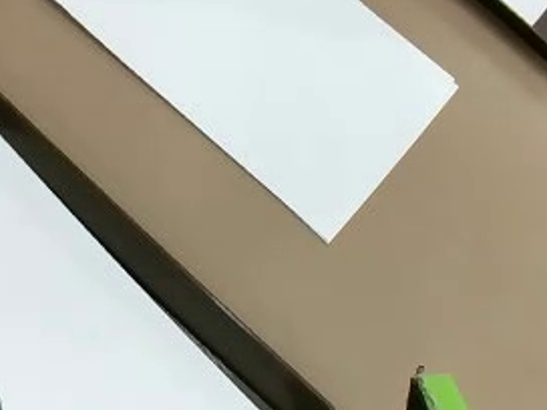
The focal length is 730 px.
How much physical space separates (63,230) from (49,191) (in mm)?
28

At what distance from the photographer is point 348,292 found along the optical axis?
504 millimetres

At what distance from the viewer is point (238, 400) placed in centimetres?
44.0

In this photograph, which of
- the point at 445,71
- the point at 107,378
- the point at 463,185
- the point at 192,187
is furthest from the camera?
the point at 445,71

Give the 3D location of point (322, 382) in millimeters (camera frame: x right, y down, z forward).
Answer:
(34, 117, 470)

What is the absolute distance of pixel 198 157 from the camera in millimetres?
506

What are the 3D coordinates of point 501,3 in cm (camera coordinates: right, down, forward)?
(22.2, -18.8, 65.5)

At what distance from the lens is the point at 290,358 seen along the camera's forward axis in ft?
1.535

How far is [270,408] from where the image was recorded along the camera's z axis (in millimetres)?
445

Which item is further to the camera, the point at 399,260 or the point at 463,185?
the point at 463,185

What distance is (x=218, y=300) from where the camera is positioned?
0.467 meters

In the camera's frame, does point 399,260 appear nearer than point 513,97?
Yes

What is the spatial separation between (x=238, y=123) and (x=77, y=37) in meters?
0.136

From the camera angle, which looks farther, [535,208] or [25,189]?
[535,208]

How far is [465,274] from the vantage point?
1.787 feet

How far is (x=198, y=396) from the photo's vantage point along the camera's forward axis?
43.3cm

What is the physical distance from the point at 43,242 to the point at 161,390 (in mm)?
119

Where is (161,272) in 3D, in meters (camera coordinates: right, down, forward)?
(-0.068, 0.042, 0.443)

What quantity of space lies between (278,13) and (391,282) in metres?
0.239

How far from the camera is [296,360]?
46.9 centimetres

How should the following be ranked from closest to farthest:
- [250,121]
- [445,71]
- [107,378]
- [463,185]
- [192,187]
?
1. [107,378]
2. [192,187]
3. [250,121]
4. [463,185]
5. [445,71]

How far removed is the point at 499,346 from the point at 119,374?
0.936 ft

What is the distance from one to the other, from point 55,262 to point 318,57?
0.907 ft
